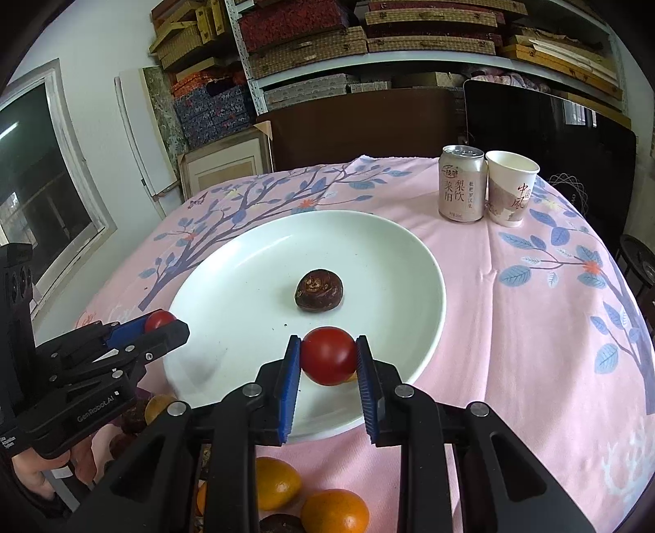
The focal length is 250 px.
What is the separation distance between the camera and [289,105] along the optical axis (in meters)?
0.93

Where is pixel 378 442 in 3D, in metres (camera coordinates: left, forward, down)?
(-0.015, 0.067, 0.051)

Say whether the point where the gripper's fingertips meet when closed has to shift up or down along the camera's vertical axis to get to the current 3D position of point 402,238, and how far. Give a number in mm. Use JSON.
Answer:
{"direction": "up", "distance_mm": 77}

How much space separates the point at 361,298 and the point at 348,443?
12.5cm

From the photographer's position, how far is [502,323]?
0.17 meters

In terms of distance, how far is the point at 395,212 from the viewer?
327mm

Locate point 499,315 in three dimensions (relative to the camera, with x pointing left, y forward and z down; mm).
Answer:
(-145, 178, 31)

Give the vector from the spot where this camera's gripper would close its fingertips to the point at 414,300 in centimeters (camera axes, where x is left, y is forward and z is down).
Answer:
(-6.8, 6.6, -1.9)

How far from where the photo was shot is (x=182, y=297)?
0.23m

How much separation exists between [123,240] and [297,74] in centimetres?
119.5

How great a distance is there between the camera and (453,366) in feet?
0.53

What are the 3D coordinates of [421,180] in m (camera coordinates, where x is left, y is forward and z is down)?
(-0.157, 0.384, -0.167)

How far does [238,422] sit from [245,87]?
55.68 inches

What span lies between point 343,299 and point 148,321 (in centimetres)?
16.6

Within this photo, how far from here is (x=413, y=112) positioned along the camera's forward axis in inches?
31.71

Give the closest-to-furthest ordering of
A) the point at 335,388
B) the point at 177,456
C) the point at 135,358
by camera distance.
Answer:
1. the point at 177,456
2. the point at 135,358
3. the point at 335,388

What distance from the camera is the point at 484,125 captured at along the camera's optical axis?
675mm

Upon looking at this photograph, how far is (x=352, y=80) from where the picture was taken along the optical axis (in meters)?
0.87

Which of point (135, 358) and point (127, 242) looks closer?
point (135, 358)

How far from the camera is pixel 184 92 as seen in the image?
100.4cm

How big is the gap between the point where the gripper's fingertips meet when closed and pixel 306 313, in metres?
0.10

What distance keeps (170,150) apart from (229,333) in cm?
152.8

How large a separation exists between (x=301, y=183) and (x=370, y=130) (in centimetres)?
66.6

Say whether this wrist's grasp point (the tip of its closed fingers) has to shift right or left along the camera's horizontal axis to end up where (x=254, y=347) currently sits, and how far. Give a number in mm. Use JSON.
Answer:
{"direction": "left", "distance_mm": 65}

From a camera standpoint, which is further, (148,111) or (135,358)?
(148,111)

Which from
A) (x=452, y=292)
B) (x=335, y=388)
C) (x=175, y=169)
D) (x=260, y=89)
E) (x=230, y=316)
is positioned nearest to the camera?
(x=335, y=388)

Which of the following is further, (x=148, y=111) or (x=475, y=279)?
(x=148, y=111)
